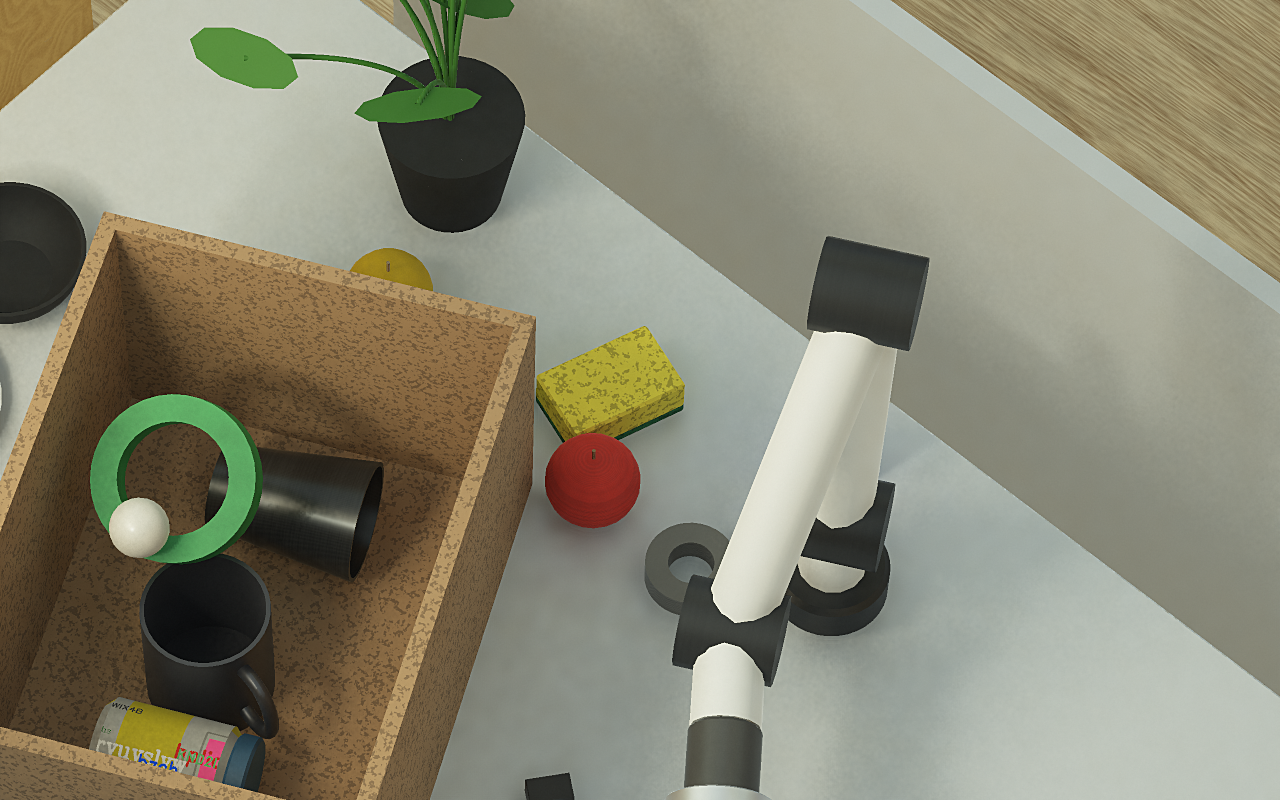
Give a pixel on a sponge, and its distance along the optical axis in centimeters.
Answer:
(611, 388), 385.8 centimeters

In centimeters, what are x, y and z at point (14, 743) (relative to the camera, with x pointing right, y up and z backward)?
(-39.5, -21.7, -349.2)

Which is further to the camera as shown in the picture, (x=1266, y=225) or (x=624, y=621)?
(x=1266, y=225)

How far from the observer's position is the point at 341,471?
3.760 meters

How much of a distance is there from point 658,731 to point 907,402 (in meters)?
0.609

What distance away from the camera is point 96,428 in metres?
3.787

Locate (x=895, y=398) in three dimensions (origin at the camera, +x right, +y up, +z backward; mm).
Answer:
(198, 1, -4299)

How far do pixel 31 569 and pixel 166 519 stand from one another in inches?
4.26

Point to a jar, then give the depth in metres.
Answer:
[180,743], 3.661 metres

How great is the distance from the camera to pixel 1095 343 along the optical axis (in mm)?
4019

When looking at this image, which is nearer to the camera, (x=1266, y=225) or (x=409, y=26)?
(x=409, y=26)

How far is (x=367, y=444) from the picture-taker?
12.618 ft

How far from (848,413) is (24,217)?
699mm

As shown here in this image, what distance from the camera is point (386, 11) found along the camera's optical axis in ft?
15.905

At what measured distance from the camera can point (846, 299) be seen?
3.514 meters

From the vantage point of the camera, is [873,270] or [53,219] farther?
[53,219]

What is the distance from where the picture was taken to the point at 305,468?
376.3 centimetres

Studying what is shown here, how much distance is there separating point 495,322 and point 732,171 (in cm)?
60.9

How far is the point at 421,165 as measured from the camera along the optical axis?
3878 mm
